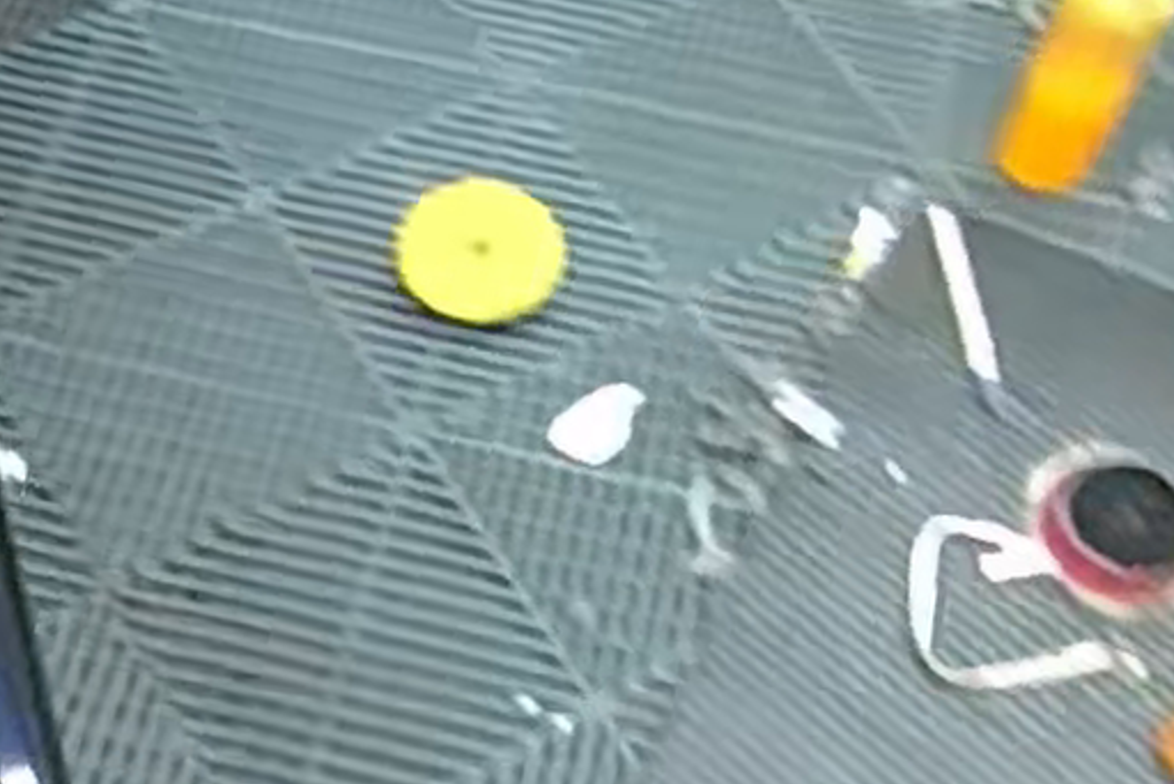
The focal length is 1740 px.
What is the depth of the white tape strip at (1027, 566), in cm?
97.8
